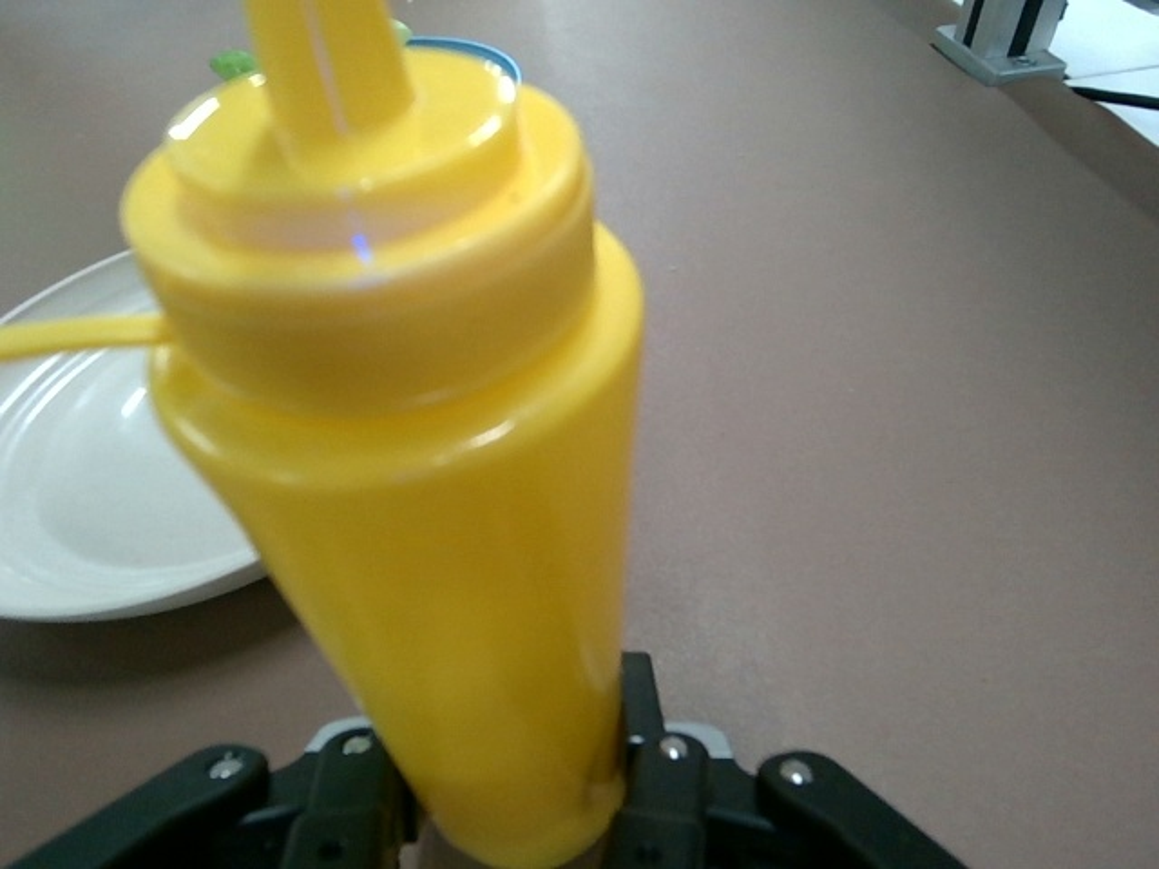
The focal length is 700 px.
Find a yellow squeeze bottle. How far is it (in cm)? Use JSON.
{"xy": [395, 362], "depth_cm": 5.6}
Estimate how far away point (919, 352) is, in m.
0.253
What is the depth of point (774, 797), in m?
0.107
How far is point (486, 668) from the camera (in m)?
0.083
